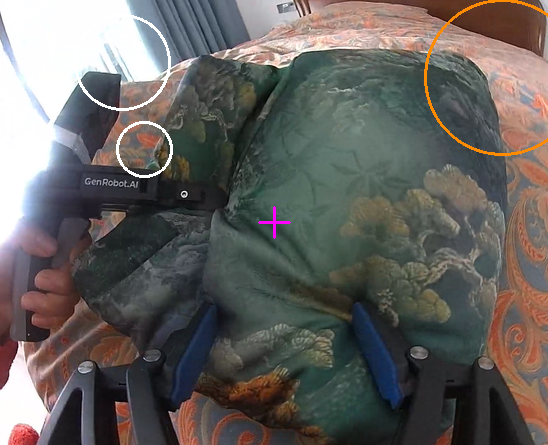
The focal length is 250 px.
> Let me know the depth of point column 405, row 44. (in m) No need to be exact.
0.52m
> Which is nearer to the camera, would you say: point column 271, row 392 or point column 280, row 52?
point column 271, row 392
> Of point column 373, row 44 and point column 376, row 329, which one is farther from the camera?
point column 373, row 44
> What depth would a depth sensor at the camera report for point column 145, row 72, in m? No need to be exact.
1.42m
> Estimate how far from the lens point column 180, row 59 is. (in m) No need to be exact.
1.42m
